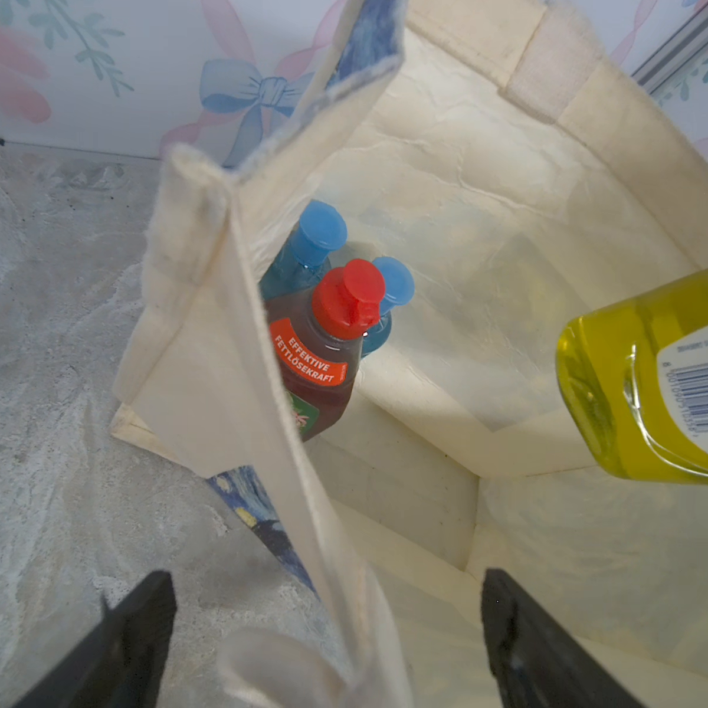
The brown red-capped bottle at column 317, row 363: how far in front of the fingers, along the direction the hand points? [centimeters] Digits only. 11.0
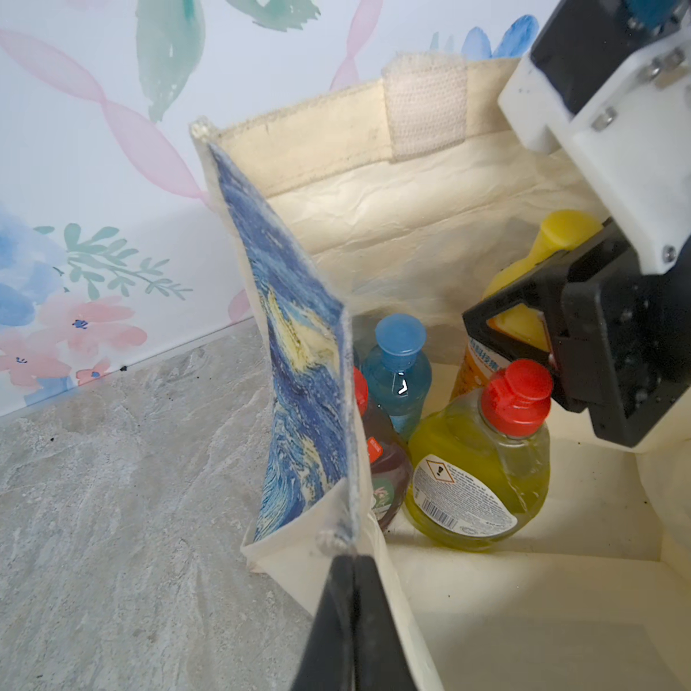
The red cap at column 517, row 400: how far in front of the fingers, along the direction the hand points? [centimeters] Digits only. 8.5
